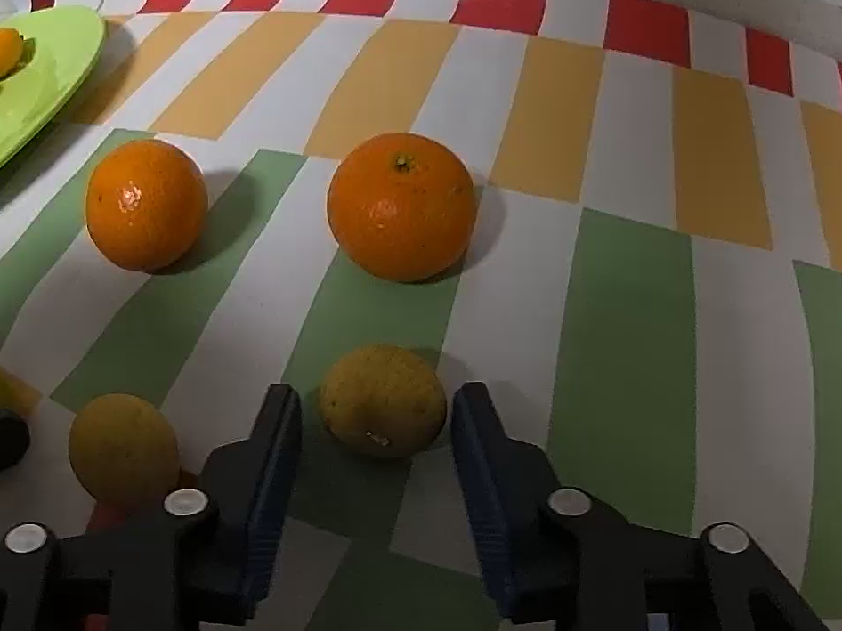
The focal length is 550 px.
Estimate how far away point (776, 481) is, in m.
0.103
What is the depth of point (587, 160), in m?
0.181
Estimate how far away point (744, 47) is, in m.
0.213
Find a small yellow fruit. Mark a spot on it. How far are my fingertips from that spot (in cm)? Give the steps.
Where the fingertips would meet: at (380, 402), depth: about 12.9 cm
Small yellow fruit: at (384, 401), depth: about 10.9 cm
Forward = object depth - fingertip depth = 10.9 - 12.9 = -2.0 cm
Right of the fingertips: about 0.0 cm
Down from the fingertips: about -0.6 cm
Distance = sqrt(forward^2 + right^2 + down^2) = sqrt((-2.0)^2 + 0.0^2 + (-0.6)^2) = 2.1 cm
